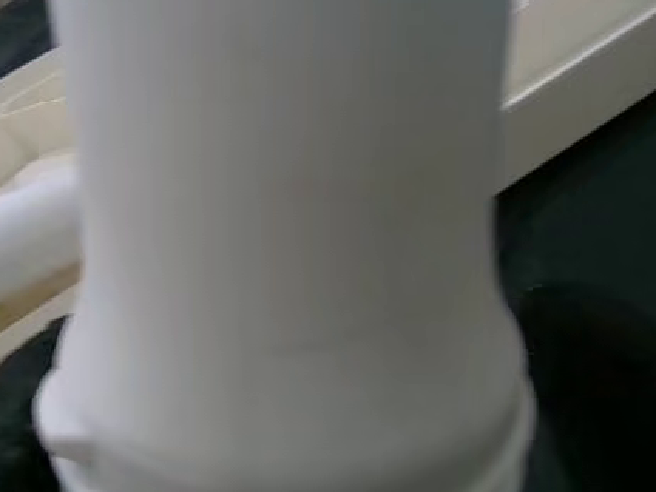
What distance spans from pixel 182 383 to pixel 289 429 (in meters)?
0.01

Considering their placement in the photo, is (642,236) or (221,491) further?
(642,236)

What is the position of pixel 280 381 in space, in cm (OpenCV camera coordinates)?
(-0.5, 1.4, 6.3)

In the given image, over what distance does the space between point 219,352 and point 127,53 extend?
0.100ft

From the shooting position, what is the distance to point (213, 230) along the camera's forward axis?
0.06 meters

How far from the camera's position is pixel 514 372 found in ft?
0.24

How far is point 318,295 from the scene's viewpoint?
61 mm

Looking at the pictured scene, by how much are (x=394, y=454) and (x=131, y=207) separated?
36 mm

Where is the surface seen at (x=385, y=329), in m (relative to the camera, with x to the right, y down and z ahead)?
(0.006, 0.008, 0.064)

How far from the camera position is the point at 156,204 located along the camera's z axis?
6.1cm

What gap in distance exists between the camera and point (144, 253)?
0.207ft

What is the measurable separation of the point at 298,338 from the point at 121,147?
0.084 feet

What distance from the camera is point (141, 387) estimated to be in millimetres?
65

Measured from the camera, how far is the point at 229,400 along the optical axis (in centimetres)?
6.3

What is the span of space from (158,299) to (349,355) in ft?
0.07

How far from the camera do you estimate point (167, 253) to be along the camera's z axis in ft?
0.20

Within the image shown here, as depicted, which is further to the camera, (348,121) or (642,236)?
(642,236)

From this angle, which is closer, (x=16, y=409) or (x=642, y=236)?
(x=16, y=409)

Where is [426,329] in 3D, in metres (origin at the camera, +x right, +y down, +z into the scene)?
(0.010, 0.009, 0.065)

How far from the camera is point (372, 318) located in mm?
63
